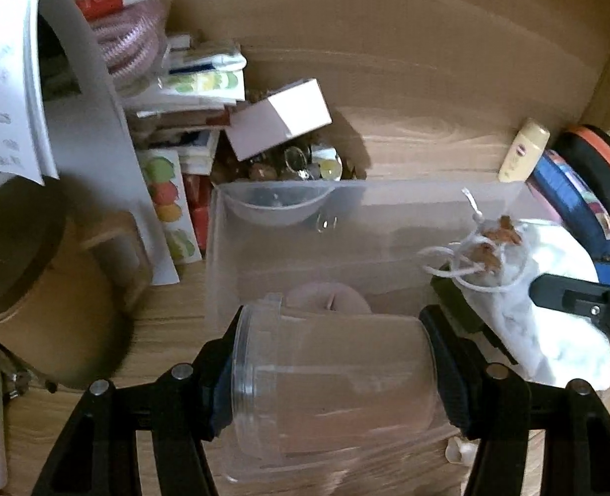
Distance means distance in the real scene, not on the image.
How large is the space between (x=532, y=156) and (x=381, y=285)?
0.893ft

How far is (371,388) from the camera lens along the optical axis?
0.272ft

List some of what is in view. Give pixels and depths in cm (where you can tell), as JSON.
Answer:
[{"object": "pouch", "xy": [515, 328], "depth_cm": 12.4}, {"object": "clear storage bin", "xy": [292, 230]}, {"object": "clear plastic jar", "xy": [331, 394]}, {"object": "brown lidded mug", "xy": [38, 285]}]

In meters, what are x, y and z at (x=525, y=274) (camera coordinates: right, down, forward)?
(0.111, 0.015, 0.127)

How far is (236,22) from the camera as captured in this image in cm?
19.2

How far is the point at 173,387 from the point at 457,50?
338mm

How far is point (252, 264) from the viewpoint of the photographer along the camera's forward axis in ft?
0.785

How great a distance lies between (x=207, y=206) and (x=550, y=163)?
0.404m

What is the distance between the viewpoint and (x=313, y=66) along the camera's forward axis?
0.770ft

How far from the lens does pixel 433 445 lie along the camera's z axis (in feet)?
0.517

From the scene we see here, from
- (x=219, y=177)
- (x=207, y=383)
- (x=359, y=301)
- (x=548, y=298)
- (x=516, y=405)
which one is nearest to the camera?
(x=516, y=405)

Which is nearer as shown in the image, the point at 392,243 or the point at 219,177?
the point at 219,177

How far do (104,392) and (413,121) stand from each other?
1.105ft

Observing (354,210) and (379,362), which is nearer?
(379,362)

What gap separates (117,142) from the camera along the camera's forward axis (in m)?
0.123

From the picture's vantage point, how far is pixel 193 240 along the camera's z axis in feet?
0.698

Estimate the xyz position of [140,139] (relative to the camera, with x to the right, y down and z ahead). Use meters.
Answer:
(-0.091, -0.057, 0.142)

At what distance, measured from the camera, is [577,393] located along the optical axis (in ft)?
0.168
